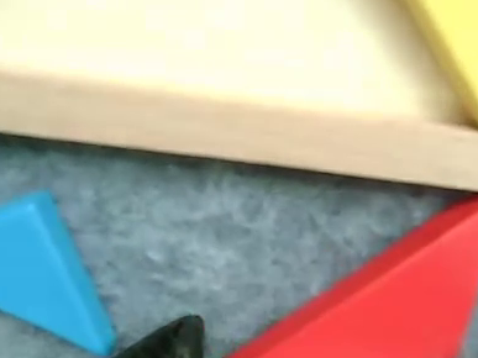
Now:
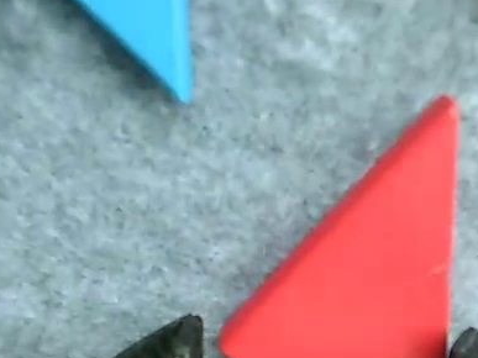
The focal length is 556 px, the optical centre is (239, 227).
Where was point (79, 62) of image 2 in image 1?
[23, 332]
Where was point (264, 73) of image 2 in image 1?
[172, 299]
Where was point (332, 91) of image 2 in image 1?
[235, 297]
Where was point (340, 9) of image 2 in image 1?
[214, 238]
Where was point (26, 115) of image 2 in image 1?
out of view
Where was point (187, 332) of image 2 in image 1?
on the gripper
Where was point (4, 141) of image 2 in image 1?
out of view
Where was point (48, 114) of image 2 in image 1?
out of view
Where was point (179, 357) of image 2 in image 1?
on the gripper
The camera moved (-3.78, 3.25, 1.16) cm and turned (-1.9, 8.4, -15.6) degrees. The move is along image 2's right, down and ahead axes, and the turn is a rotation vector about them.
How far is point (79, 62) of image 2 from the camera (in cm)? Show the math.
Same point in image 1: (23, 332)
Lens distortion: small
Corrected for the turn = (23, 332) rotated by (1.9, -8.4, 15.6) degrees = (-95, 243)
Parallax in y = 243 - 62 = 181 px
Pixels from centre = 243 - 227 = 16 px
Depth = (focal length * move down - pixels from centre * move ahead) / parallax = (556 * 3.25 - 16 * 1.16) / 181 = (1807 - 18.56) / 181 = 1788.44 / 181 = 9.9 cm
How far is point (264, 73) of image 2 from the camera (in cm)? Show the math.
Same point in image 1: (172, 299)
Lens distortion: small
Corrected for the turn = (172, 299) rotated by (1.9, -8.4, 15.6) degrees = (73, 250)
Parallax in x = 73 - 264 = -191 px
Pixels from centre = 73 - 239 = -166 px
Depth = (focal length * move right - pixels from centre * move ahead) / parallax = (556 * (-3.78) - (-166) * 1.16) / (-191) = (-2101.68 - (-192.56)) / (-191) = -1909.12 / (-191) = 10.0 cm
